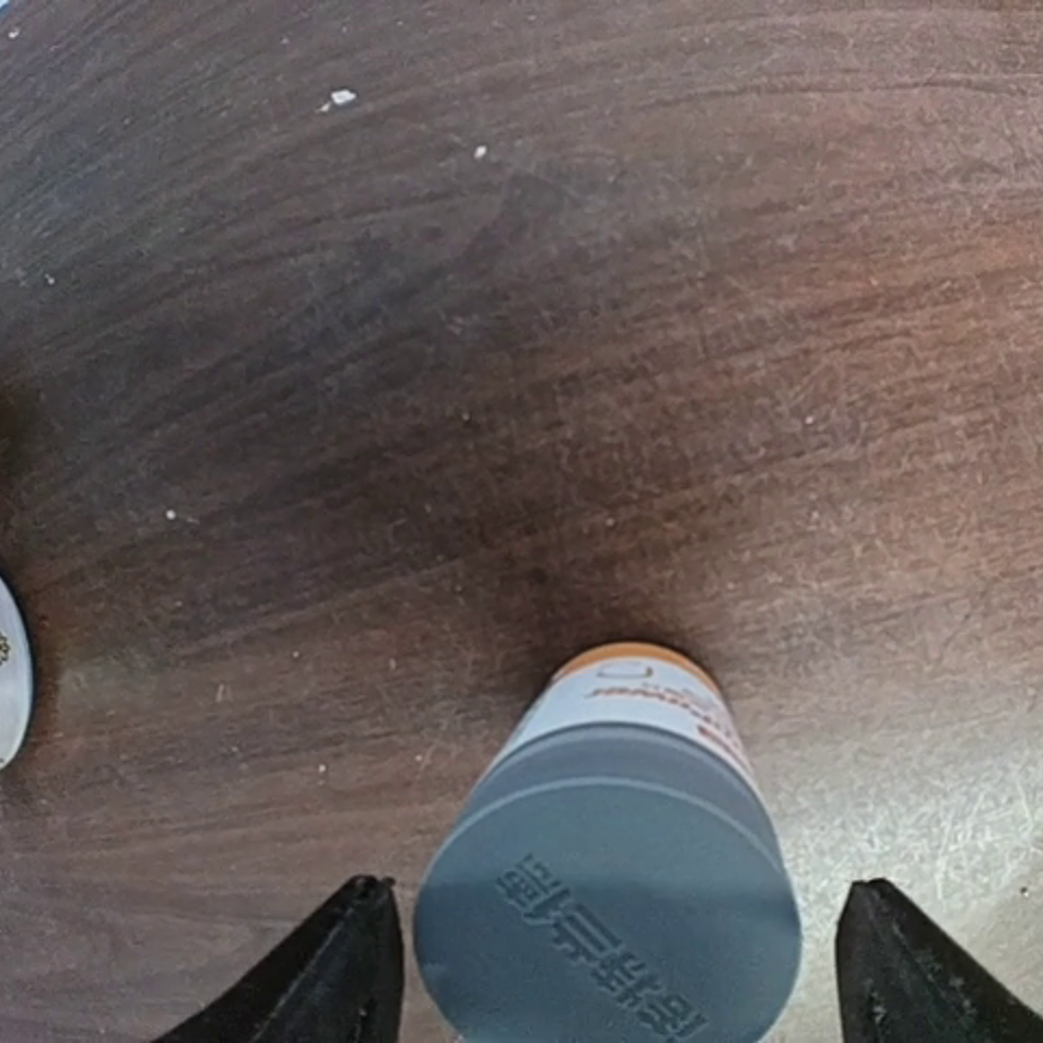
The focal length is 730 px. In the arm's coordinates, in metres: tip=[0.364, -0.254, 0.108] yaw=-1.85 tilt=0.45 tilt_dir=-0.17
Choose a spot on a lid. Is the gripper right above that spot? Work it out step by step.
Lid: pixel (596, 911)
Where the gripper would land: (620, 921)
Offset right in the image: about -0.002 m
Offset up in the image: about 0.008 m
Image right, in the arm's axes = (cos(yaw), sin(yaw)) = (cos(-1.85), sin(-1.85)) = (-0.276, -0.961)
Image up, in the arm's axes = (-sin(yaw), cos(yaw)) = (0.961, -0.276)
Move = offset right * image right + offset up * image up = -0.002 * (-0.276, -0.961) + 0.008 * (0.961, -0.276) = (0.008, 0.000) m
Target = tip + move = (0.364, -0.254) + (0.008, 0.000) = (0.372, -0.254) m
Distance to move = sqrt(0.008^2 + 0.000^2) = 0.008 m
Lined up (within 0.02 m)? 0.008 < 0.02, so yes
